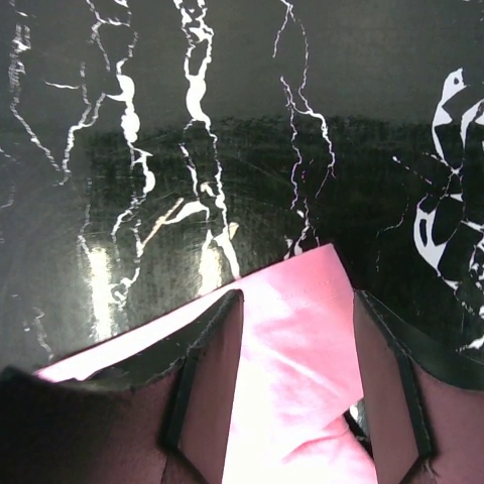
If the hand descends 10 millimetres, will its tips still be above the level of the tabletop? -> Yes
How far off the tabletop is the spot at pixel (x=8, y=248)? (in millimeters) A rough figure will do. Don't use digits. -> Zero millimetres
